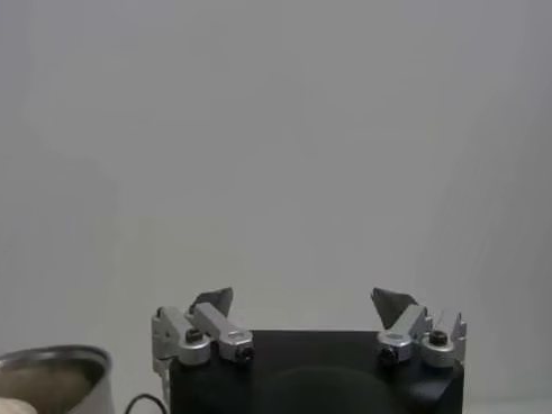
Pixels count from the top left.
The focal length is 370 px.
If I'm looking through this camera, how far away is the surface at (236, 99)? Answer in centimetres. No need to be exact.
=> 54
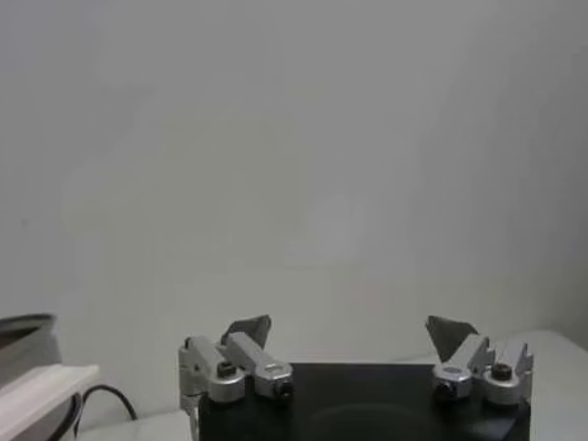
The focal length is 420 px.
If I'm looking through this camera, how far away is the surface at (288, 243)? Answer in centimetres. No need to be exact.
=> 59
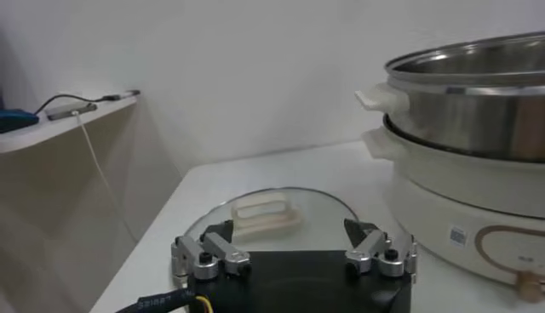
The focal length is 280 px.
If I'm looking through this camera, how far away is the surface at (54, 201)? Answer in centimetres. No need to be exact.
=> 82
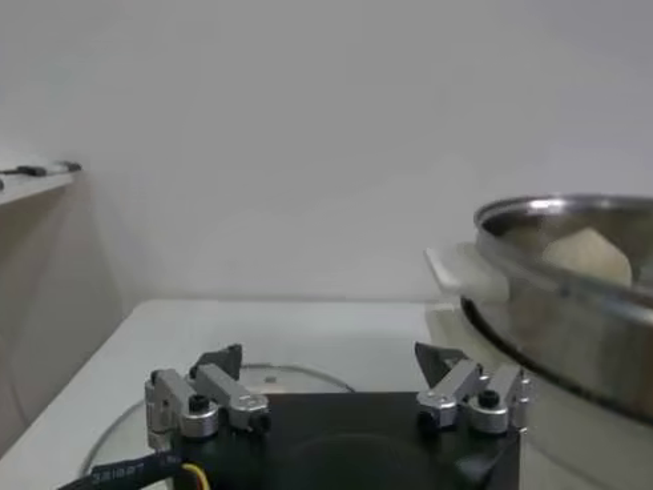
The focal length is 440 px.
If I'm looking through this camera, how far away is the surface at (414, 192)? Answer in centimetres. No need to be exact.
=> 67
